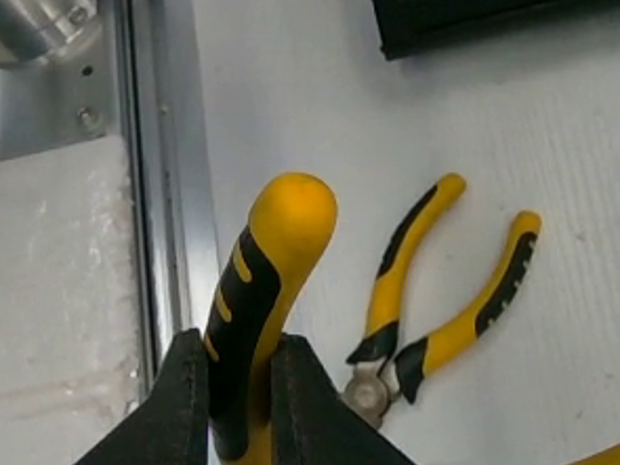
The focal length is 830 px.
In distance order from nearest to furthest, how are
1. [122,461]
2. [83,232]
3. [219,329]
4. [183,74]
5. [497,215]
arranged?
[122,461]
[219,329]
[497,215]
[83,232]
[183,74]

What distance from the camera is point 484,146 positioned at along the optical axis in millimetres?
386

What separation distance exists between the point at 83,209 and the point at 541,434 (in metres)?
0.24

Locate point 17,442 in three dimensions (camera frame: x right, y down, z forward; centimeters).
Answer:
(-13.6, 9.8, 37.7)

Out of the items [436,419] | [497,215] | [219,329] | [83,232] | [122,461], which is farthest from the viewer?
[83,232]

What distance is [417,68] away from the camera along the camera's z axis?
406 millimetres

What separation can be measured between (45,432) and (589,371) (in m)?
0.24

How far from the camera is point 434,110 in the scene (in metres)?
0.40

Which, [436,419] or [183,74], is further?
[183,74]

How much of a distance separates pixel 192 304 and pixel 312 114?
0.11 m

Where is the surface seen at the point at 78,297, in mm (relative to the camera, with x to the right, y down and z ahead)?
(-112, 32, 395)

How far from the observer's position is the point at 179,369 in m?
0.12

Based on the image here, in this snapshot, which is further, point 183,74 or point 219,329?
point 183,74

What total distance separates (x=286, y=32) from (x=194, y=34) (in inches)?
2.03

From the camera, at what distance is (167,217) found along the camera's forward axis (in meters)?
0.41

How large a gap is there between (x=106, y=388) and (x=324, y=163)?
147mm

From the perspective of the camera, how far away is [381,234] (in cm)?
38.2

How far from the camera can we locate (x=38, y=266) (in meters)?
0.41

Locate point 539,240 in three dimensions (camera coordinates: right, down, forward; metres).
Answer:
(0.099, 0.004, 0.368)

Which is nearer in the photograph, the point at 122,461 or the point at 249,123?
the point at 122,461

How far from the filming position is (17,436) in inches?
14.86

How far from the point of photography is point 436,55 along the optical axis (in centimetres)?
40.6

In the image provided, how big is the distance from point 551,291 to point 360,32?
15.9 centimetres
